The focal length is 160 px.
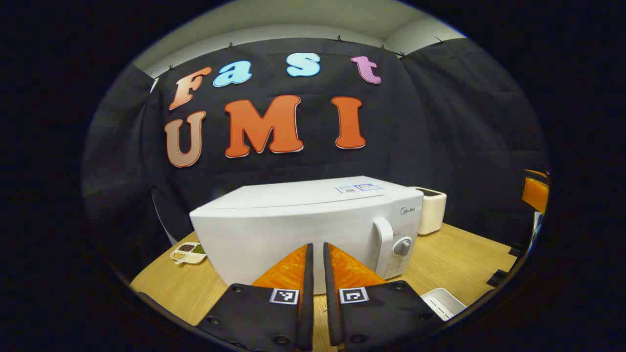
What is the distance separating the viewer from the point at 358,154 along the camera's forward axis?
74.0 cm

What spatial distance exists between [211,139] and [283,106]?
40.7 cm

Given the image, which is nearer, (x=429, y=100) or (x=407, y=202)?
(x=407, y=202)

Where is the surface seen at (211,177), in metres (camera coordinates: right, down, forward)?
(-0.514, -0.009, 0.676)

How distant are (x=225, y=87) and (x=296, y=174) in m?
0.667

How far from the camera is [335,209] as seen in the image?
21.2cm

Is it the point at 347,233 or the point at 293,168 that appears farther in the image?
the point at 293,168

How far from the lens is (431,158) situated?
0.755 metres

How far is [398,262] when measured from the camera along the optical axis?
9.72 inches

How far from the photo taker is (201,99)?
58.7cm

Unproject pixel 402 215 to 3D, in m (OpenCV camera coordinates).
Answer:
(0.151, 0.070, 0.224)

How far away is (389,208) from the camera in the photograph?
0.218 metres

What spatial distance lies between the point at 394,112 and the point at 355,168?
0.450m

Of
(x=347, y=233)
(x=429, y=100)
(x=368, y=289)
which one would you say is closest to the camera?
(x=368, y=289)

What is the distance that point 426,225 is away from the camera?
1.339ft

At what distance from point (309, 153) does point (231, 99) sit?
526 mm

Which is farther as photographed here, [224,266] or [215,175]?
[215,175]

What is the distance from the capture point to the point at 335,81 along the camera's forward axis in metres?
0.681

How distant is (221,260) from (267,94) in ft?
2.563

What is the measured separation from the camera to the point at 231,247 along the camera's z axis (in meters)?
0.210

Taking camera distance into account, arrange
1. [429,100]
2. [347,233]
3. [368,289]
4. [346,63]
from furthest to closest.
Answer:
[346,63]
[429,100]
[347,233]
[368,289]

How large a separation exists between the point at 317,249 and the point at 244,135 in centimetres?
66.6

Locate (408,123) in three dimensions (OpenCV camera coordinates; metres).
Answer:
(0.559, -0.364, 0.739)
